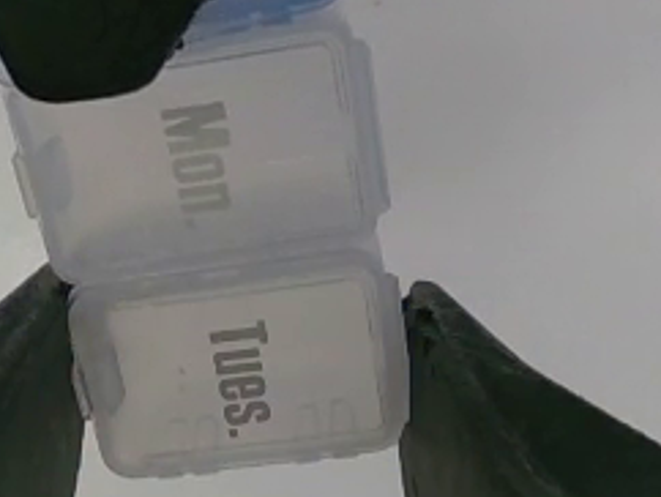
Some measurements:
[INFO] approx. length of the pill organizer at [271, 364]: 4.0 centimeters
